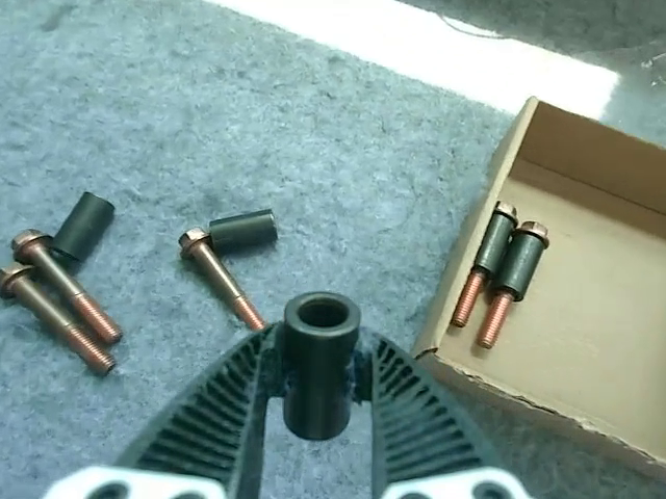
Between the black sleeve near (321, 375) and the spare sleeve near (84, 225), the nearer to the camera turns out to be the black sleeve.
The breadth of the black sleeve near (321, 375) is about 1.7 cm.
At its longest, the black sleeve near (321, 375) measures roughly 3.8 cm.
